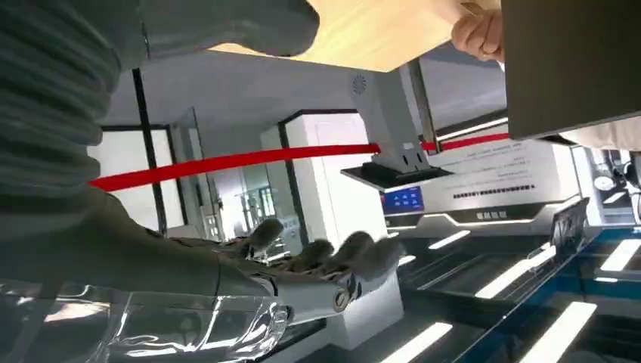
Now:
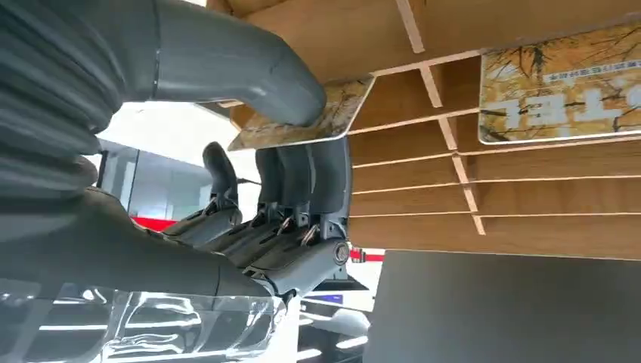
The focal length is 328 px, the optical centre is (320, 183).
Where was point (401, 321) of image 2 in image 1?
[548, 76]
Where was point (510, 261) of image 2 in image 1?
out of view
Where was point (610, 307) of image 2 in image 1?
out of view
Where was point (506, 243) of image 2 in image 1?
out of view
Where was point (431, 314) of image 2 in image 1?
[589, 49]
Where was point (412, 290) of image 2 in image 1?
[553, 41]
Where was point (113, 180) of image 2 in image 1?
[184, 150]
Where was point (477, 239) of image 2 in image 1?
out of view
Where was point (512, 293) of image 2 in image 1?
out of view
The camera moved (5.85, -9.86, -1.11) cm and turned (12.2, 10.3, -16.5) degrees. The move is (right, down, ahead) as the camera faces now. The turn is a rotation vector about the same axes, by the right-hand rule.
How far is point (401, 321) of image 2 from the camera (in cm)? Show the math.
Match in image 1: (548, 76)
Lens distortion: small
Without the rotation = (548, 76) rotated by (-12.2, -10.3, 16.5) degrees = (474, 207)
Parallax in y = 207 - 321 = -114 px
Pixels from centre = 207 - 183 = 24 px
Depth = (focal length × move down - pixels from centre × move ahead) / parallax = (328 × (-9.86) - 24 × (-1.11)) / (-114) = (-3234.08 - (-26.64)) / (-114) = -3207.44 / (-114) = 28.1 cm
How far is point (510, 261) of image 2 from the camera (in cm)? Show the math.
Match in image 1: out of view, so can't triangulate
Depth ≈ 25.4 cm
